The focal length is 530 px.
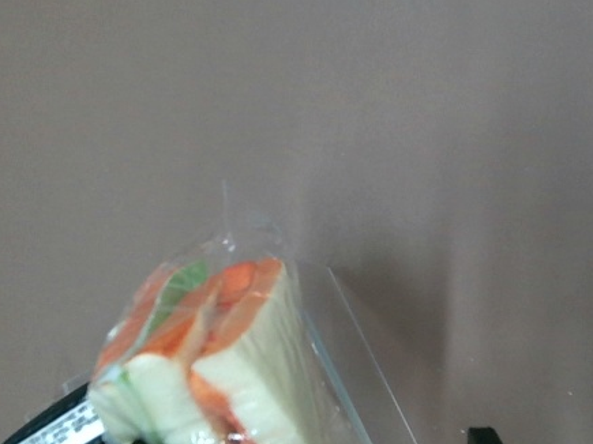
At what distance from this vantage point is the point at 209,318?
143 mm

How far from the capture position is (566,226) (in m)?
0.33

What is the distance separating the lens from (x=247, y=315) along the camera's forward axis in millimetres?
141

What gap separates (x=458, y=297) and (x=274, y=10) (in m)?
0.25

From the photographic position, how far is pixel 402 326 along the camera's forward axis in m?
0.35

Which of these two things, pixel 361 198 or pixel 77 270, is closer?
pixel 361 198

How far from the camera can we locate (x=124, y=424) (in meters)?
0.14

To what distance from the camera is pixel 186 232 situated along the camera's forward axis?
1.301 ft

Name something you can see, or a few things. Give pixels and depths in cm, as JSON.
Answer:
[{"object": "sandwich", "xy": [232, 432], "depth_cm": 13.0}]

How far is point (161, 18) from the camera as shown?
1.375 feet

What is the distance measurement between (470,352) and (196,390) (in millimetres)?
259

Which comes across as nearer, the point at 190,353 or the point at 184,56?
the point at 190,353

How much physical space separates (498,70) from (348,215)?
0.473ft

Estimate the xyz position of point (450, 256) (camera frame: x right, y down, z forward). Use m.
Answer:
(0.105, 0.024, 0.349)

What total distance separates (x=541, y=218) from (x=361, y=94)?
15.1 centimetres

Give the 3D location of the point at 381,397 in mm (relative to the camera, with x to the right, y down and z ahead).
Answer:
(58, 121, 351)

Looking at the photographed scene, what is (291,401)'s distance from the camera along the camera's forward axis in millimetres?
132
